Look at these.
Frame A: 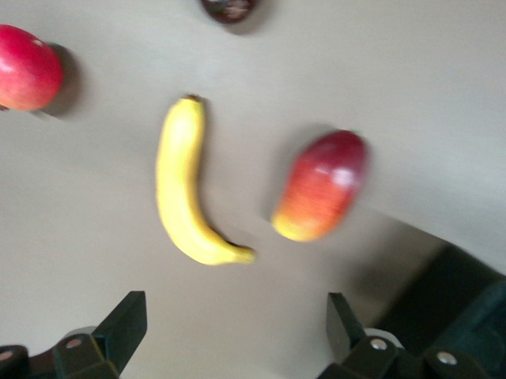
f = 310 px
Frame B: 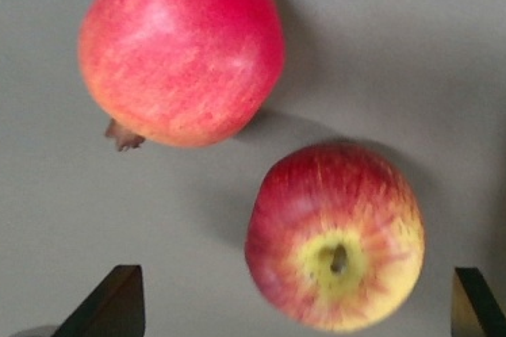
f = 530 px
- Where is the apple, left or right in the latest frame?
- Right.
